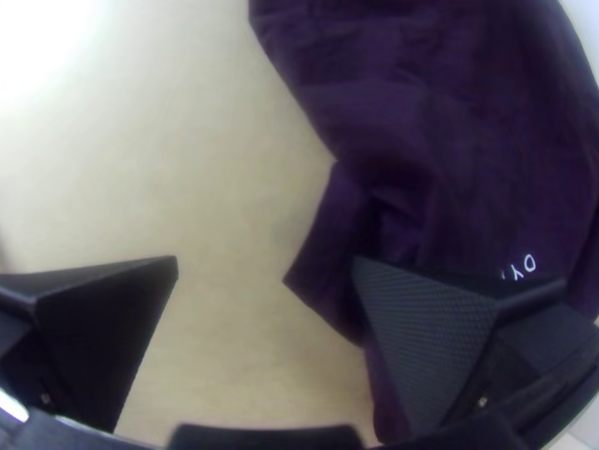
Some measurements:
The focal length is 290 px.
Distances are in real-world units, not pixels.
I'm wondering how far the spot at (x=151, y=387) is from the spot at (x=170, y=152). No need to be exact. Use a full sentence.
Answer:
Between the spot at (x=170, y=152) and the spot at (x=151, y=387), the distance is 0.16 m.
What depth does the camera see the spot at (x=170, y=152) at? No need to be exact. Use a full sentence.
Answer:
The estimated depth of the spot at (x=170, y=152) from the camera is 0.14 m.
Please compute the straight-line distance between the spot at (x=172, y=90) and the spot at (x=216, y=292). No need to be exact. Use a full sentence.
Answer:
The vector from the spot at (x=172, y=90) to the spot at (x=216, y=292) has a length of 0.12 m.
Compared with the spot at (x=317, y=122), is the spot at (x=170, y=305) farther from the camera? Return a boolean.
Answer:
True
